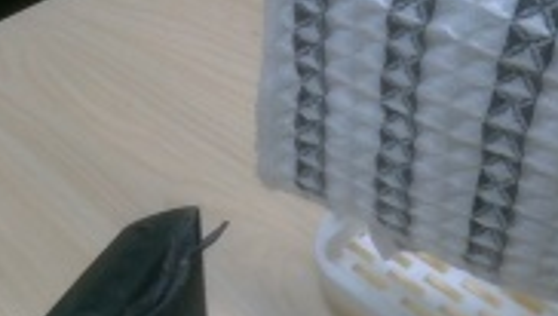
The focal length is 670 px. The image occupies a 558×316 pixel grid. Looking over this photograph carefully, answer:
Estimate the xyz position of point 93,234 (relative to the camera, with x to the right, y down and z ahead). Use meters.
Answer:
(-0.103, 0.044, 0.385)

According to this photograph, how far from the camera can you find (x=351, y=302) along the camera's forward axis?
1.002ft

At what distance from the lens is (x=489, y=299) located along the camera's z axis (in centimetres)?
29.9

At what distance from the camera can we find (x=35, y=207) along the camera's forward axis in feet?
1.341

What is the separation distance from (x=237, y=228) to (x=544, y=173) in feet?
0.697

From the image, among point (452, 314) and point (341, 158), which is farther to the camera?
point (452, 314)

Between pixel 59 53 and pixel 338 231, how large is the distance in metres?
0.304

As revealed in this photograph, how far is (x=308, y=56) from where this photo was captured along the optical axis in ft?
0.744

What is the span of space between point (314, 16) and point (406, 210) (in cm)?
7.3

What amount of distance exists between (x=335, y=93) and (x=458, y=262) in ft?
0.247

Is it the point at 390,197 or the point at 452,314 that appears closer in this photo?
the point at 390,197

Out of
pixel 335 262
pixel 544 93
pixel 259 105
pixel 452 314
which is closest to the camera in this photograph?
pixel 544 93

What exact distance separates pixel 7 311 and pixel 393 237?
217 millimetres

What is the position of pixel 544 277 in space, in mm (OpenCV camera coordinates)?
(90, 40, 216)

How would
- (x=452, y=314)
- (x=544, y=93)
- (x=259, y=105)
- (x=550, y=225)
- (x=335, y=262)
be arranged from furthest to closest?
(x=335, y=262) > (x=452, y=314) > (x=259, y=105) > (x=550, y=225) > (x=544, y=93)

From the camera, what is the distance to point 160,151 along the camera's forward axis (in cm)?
42.9

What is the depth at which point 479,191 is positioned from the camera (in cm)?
20.8

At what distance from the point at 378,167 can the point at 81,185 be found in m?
0.243

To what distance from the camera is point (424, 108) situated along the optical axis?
20.3 centimetres

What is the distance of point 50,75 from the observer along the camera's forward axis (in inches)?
20.05

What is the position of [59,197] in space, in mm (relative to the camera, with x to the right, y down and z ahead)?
(-130, 25, 412)

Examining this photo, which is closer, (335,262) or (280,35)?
(280,35)

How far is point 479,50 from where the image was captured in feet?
0.588
